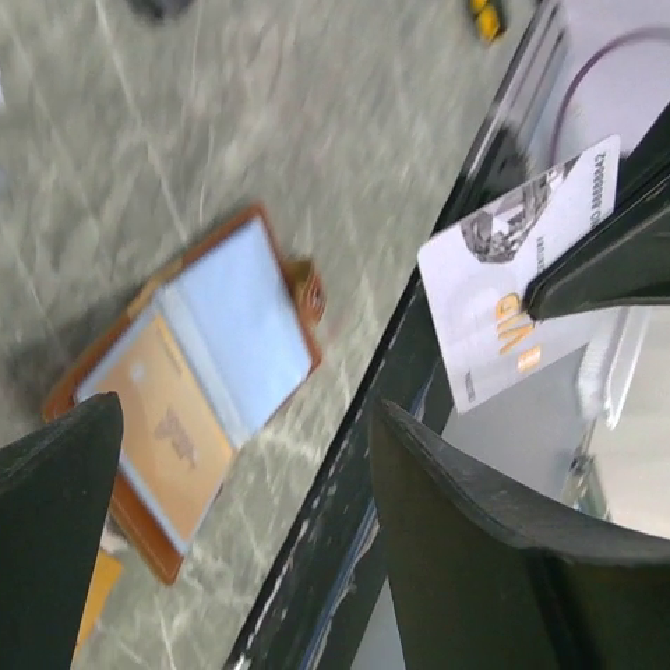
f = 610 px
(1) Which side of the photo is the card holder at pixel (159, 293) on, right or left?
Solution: left
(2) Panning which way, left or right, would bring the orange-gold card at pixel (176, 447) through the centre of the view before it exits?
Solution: left
